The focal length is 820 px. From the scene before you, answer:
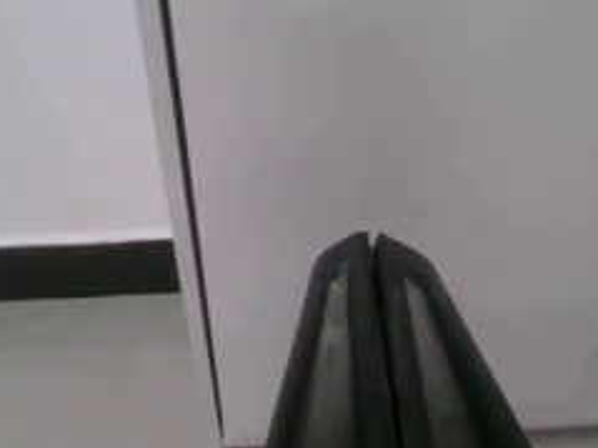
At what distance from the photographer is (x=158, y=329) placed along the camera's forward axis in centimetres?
62.5

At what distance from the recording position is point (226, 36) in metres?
0.266

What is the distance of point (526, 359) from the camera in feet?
1.332

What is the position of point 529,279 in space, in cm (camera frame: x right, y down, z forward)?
(10.2, 2.5, 36.2)

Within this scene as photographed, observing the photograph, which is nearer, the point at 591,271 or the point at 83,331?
the point at 591,271

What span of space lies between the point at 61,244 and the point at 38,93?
0.126 meters

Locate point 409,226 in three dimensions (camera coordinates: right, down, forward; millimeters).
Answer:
(45, 1, 332)

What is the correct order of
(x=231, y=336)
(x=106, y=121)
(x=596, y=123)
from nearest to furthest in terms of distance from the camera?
(x=596, y=123), (x=231, y=336), (x=106, y=121)

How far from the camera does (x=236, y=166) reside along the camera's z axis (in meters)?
0.303

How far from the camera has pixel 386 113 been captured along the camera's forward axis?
293 millimetres

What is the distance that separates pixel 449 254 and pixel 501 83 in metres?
0.085

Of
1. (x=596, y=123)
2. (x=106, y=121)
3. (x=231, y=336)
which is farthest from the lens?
(x=106, y=121)

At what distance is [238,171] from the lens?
0.305m

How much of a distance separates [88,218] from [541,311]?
0.347 m

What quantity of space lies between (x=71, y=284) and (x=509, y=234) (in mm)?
392

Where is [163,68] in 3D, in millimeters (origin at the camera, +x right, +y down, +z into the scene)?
(-44, -50, 271)

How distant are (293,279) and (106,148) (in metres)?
0.257

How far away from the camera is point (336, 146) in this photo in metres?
0.300

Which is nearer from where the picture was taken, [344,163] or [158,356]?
[344,163]

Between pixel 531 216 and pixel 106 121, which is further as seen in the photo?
pixel 106 121

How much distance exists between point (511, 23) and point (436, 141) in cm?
5.1

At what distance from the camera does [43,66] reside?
51.4 centimetres

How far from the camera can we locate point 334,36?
0.270 metres
